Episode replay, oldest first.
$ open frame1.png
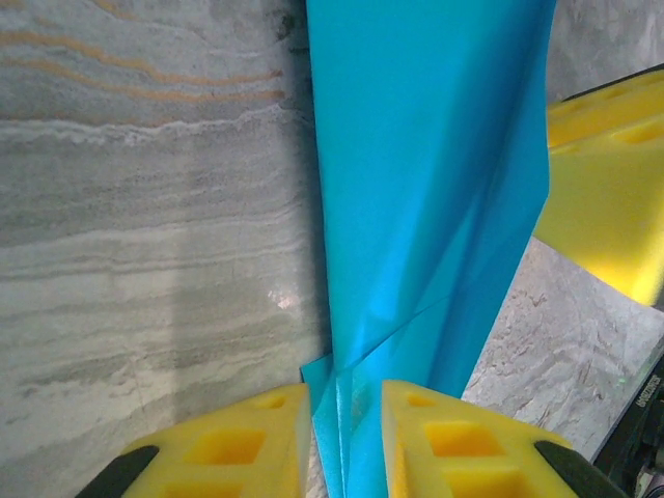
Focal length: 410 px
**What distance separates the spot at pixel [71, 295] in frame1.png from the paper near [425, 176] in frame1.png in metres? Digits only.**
0.078

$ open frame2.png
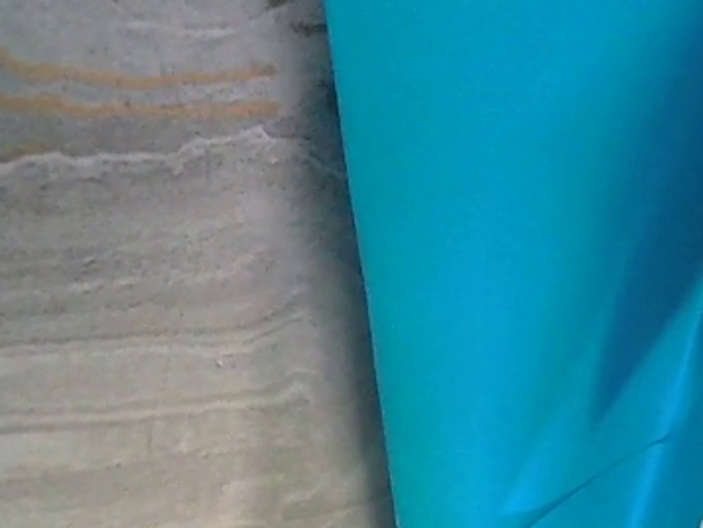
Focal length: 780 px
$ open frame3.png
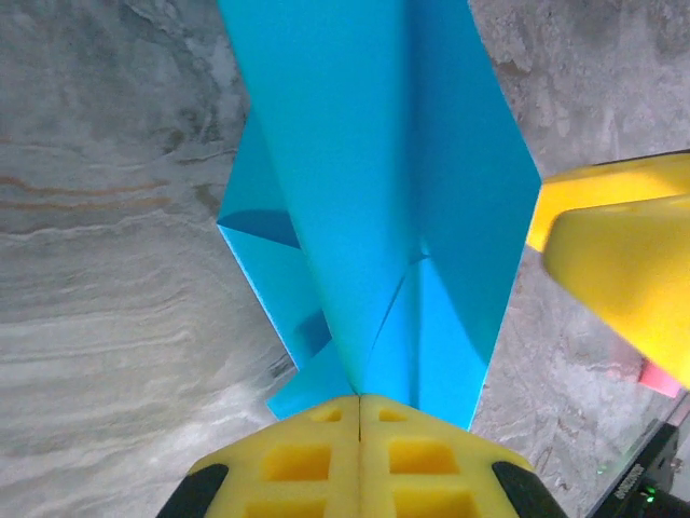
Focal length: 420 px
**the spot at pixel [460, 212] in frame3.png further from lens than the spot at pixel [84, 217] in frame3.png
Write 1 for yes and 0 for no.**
1

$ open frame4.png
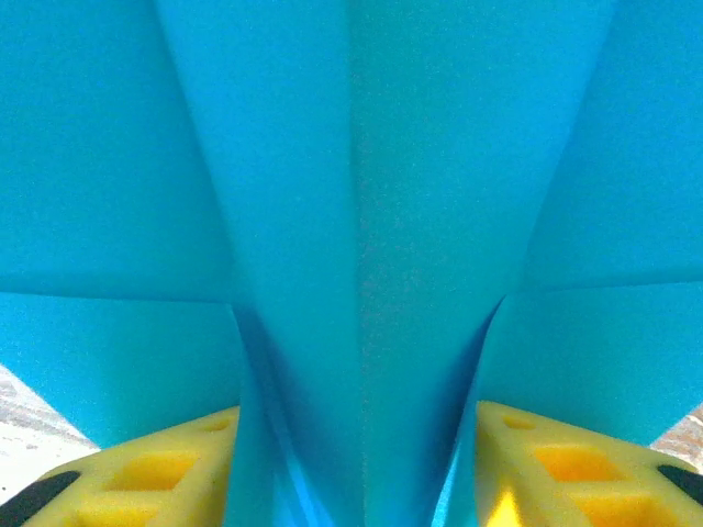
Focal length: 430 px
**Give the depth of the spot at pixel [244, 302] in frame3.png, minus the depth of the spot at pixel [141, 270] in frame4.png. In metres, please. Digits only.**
0.028

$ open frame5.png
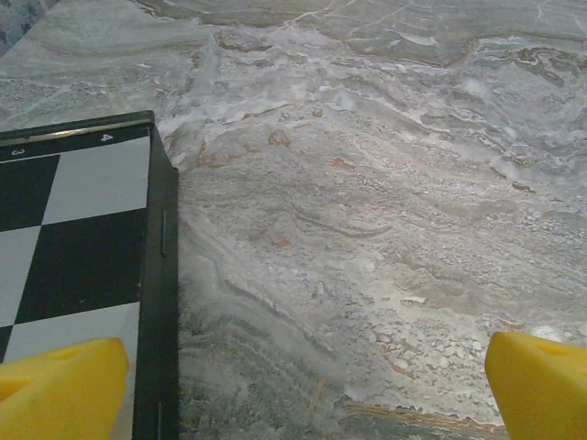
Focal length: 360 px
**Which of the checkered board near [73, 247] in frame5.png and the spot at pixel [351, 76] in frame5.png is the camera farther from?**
spot at pixel [351, 76] in frame5.png

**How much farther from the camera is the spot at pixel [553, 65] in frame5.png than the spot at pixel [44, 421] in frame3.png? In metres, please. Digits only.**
0.177

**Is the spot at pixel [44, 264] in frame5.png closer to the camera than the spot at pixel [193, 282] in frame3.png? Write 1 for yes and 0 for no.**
0

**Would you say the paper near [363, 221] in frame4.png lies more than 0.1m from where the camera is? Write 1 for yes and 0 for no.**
0

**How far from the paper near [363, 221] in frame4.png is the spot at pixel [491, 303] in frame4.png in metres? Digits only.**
0.032

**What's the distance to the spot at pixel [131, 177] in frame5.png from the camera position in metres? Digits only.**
0.151

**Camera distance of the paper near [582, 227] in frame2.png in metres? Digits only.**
0.100

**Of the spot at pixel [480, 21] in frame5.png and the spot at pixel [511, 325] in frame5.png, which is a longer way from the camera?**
spot at pixel [480, 21] in frame5.png

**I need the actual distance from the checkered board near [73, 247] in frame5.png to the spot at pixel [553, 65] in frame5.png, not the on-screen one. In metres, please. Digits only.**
0.320

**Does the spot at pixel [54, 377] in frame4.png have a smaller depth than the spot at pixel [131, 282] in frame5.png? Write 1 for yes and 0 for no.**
1

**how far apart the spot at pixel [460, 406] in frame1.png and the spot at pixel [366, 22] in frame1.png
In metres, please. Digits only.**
0.077

